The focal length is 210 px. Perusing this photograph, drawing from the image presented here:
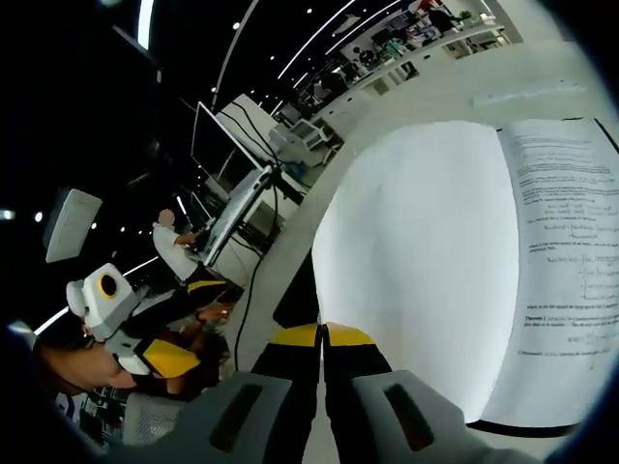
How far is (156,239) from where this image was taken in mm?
1701

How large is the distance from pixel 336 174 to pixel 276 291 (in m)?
0.316

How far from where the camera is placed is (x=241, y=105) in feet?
12.188

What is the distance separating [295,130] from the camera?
298.3cm

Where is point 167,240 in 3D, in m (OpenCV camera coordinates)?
(-1.594, 0.042, 1.745)

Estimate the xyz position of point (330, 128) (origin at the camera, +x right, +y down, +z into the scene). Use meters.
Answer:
(0.189, -1.653, 2.808)

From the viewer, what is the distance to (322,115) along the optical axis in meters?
2.590

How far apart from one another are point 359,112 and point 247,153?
2.325m

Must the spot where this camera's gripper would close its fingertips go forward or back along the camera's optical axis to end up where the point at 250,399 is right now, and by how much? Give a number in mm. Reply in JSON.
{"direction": "back", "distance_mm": 82}

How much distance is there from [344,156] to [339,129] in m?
2.372

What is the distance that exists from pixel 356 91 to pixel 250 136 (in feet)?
8.439

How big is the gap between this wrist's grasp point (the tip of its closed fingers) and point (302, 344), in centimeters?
4.6

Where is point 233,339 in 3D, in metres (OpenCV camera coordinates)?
(-0.165, 0.203, 0.339)

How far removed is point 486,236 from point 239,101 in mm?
5140

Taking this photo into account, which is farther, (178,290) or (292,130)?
(292,130)

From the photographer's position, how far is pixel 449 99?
1.017 feet

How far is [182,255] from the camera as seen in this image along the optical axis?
6.036ft

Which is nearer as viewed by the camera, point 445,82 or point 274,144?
point 445,82

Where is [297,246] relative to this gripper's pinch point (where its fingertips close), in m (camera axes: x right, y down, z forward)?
(-0.043, -0.042, 0.260)

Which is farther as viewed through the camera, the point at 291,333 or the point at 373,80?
the point at 373,80

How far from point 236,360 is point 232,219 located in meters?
0.275

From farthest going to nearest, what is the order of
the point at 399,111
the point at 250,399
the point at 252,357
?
the point at 399,111 → the point at 252,357 → the point at 250,399

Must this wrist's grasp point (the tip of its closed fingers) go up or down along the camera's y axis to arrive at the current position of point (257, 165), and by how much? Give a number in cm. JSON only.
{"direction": "up", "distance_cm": 21.8}

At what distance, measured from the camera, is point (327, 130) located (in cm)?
282.8

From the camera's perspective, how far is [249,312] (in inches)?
14.18

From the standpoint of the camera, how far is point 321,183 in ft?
1.732

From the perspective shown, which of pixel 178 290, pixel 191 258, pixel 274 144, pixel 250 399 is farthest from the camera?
pixel 274 144
